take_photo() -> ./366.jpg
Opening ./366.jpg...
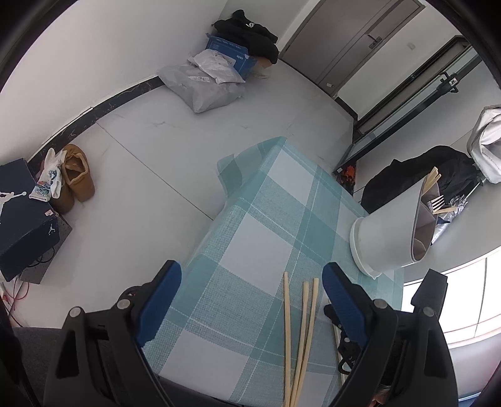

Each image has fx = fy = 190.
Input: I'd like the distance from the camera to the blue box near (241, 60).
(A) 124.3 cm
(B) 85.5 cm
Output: (B)
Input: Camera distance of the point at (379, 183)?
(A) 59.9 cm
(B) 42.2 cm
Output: (A)
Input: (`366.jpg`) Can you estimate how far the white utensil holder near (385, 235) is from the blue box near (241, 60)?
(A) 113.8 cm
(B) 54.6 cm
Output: (A)
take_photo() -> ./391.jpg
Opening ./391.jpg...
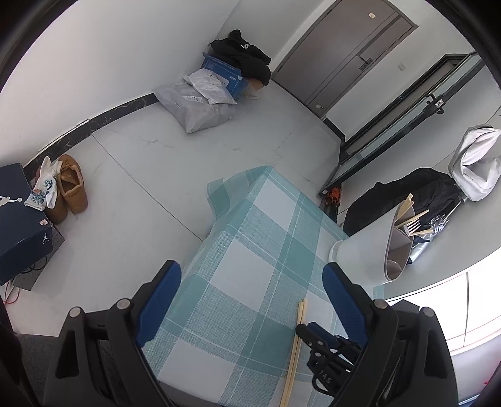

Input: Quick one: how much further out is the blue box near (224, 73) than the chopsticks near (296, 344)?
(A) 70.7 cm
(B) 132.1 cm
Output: (A)
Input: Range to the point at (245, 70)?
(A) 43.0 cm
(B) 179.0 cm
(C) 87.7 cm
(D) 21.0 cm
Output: (C)
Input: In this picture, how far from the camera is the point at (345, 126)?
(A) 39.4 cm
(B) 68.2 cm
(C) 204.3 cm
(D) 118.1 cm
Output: (C)
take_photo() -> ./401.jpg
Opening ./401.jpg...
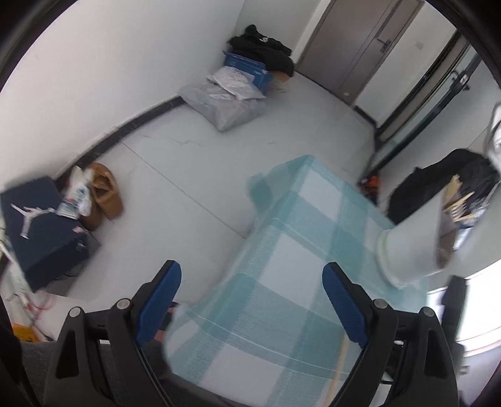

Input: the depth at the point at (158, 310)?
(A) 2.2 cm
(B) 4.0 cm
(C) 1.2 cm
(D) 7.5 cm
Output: (D)
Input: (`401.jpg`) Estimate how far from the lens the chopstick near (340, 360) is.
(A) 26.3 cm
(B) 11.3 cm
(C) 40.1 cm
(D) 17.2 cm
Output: (D)
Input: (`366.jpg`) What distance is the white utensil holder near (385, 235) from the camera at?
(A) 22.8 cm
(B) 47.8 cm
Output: (A)
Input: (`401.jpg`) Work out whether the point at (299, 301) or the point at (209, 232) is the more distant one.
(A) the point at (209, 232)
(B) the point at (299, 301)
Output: (A)
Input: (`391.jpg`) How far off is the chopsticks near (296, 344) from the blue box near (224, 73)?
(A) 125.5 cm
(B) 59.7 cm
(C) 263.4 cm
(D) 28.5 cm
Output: (A)
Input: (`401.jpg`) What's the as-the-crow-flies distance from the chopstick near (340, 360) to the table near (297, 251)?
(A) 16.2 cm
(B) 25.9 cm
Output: (A)
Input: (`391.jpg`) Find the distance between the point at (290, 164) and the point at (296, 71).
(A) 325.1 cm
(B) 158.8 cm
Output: (B)
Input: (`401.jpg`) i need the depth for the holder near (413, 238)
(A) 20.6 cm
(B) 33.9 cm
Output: (A)
